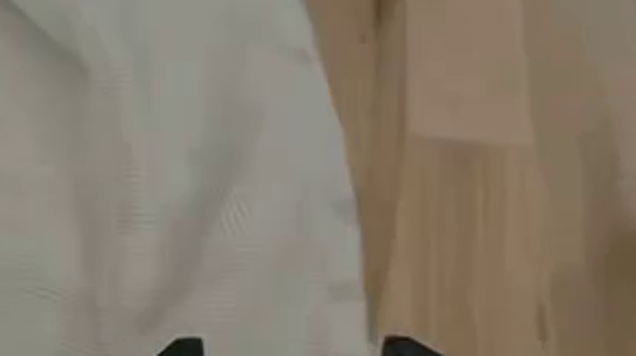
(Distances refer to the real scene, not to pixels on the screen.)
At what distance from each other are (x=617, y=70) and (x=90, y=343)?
0.21m

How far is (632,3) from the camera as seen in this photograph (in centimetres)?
29.7

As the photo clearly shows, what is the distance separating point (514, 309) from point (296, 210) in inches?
2.91

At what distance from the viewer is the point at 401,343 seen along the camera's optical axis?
10.4 cm

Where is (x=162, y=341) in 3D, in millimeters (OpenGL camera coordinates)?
(-44, -47, -196)

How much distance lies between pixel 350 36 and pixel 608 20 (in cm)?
10.1

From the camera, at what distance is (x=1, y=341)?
0.605ft

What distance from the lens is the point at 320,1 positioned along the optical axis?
26.5cm

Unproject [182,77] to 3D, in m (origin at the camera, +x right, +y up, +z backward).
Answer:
(-0.046, 0.033, -0.237)

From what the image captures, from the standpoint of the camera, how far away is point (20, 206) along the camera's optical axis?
8.02 inches

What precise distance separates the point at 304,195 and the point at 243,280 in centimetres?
3.6

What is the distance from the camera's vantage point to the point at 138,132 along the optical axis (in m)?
0.23

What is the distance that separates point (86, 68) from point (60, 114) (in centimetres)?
1.9

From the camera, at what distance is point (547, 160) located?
0.26 m

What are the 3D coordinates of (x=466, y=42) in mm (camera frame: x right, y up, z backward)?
(52, 48, -271)

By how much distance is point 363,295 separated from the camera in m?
0.22

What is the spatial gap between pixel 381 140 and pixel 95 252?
0.10 metres

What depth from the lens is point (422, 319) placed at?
0.22 meters
